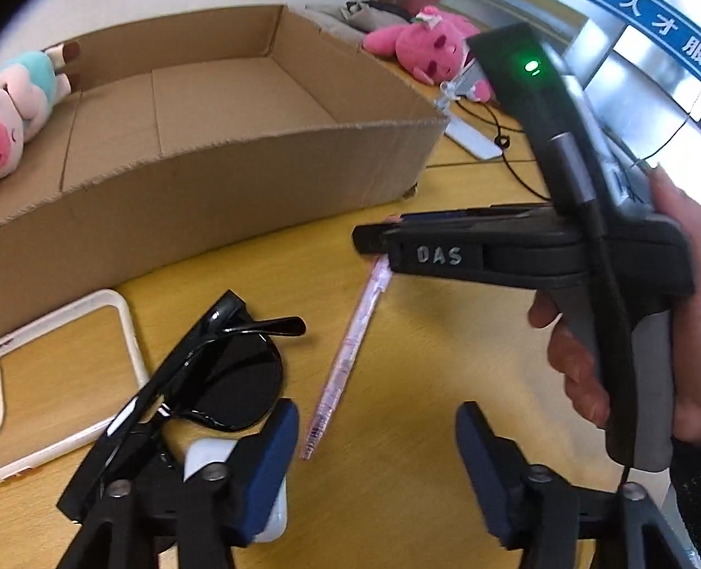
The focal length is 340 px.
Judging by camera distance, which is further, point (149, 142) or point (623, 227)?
point (149, 142)

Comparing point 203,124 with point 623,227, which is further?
point 203,124

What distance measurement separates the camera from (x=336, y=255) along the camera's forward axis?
0.215 meters

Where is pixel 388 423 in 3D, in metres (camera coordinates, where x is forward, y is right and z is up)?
(0.161, 0.019, -0.069)

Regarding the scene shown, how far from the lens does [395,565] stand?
118 mm

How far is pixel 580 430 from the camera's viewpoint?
184 mm

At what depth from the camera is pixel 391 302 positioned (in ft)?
0.668

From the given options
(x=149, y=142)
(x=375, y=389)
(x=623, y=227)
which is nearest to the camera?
(x=623, y=227)

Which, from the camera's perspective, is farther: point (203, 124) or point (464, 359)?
point (203, 124)

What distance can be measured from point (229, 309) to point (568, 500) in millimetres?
151

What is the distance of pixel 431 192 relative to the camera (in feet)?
0.927

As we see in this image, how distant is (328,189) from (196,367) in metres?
0.123

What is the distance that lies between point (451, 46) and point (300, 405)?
1.747 ft

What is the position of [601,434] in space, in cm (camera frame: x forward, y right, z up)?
(18.5, 18.5, -10.8)

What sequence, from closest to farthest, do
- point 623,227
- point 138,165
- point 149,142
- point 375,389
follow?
point 623,227 < point 138,165 < point 375,389 < point 149,142

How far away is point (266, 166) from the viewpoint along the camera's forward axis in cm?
15.4

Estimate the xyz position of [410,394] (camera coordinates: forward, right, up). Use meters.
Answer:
(0.173, 0.032, -0.058)

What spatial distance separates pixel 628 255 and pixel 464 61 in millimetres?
506

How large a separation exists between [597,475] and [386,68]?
1.127 ft

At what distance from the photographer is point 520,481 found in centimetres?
6.6

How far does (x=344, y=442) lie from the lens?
5.90 inches

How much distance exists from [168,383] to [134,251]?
6.9 centimetres

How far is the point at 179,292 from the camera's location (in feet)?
0.568
